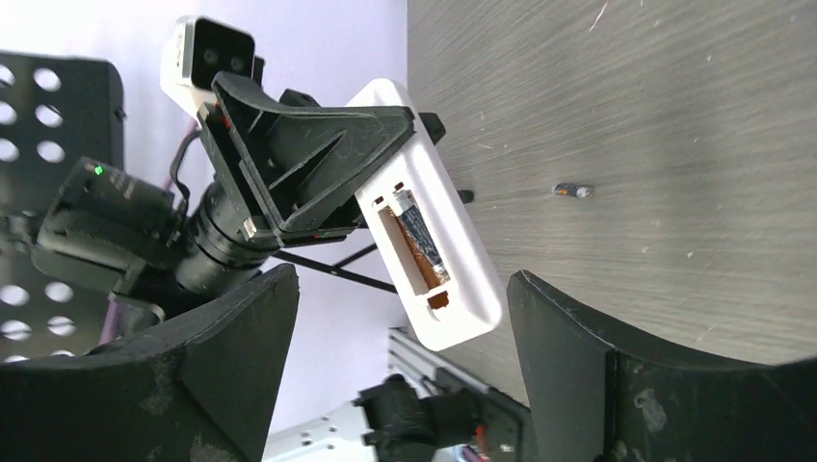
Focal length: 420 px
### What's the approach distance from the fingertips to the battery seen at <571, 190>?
18.6 centimetres from the fingertips.

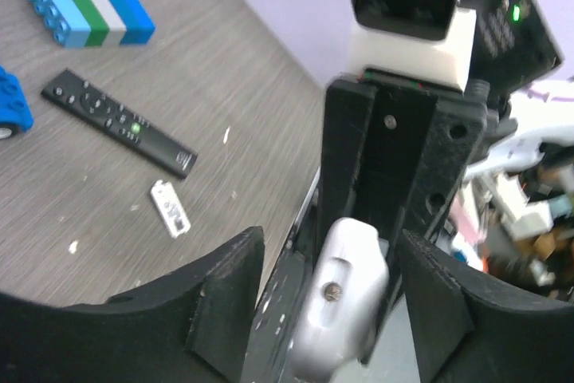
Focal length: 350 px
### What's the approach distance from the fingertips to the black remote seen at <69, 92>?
21.0 centimetres from the fingertips.

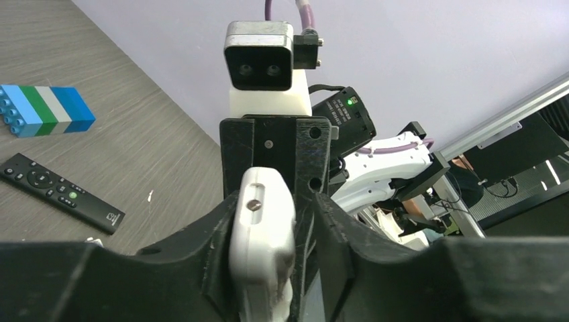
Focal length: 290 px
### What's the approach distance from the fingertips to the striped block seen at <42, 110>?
23.2 centimetres from the fingertips.

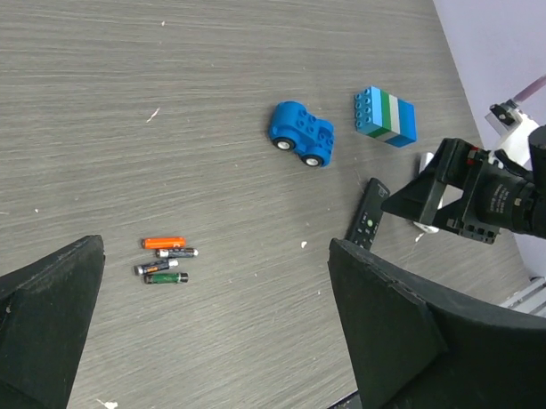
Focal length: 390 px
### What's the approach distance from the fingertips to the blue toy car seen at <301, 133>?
28.8 centimetres from the fingertips.

